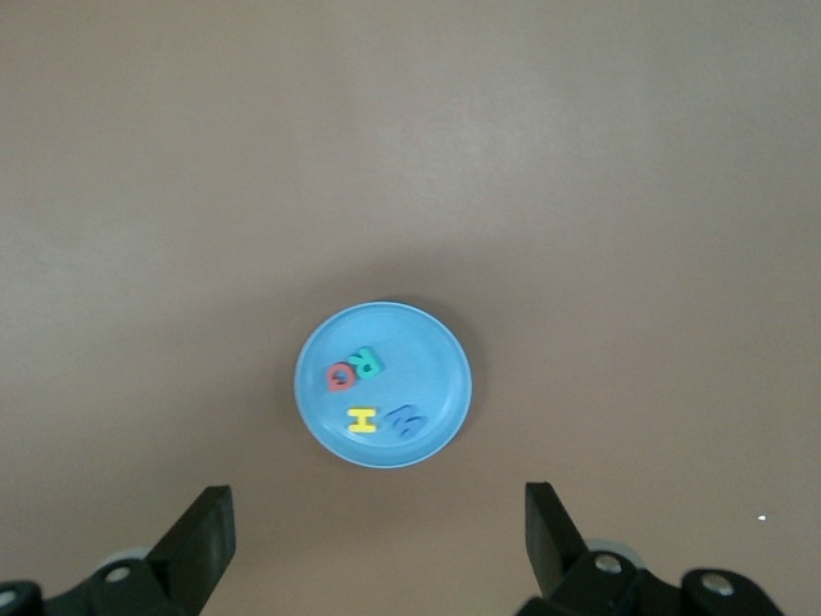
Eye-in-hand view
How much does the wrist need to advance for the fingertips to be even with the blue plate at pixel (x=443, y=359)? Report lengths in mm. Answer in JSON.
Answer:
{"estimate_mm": 400}
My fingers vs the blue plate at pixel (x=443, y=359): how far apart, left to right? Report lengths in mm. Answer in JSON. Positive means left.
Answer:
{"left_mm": -48}
